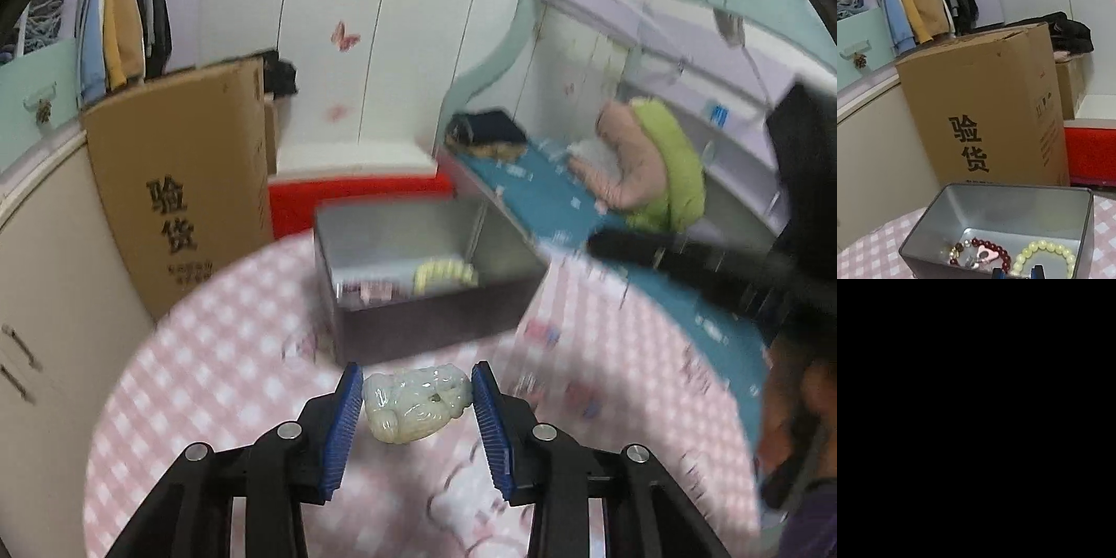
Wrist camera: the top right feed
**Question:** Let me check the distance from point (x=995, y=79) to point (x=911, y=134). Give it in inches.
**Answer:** The distance is about 16.9in.

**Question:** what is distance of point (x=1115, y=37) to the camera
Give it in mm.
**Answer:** Roughly 1229mm from the viewpoint.

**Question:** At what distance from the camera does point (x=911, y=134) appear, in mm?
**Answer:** Depth: 1084mm.

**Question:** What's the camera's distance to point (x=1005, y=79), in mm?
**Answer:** I'd estimate 800mm.

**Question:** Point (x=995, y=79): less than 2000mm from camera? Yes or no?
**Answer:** yes

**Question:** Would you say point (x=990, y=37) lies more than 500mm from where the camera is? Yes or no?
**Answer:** yes

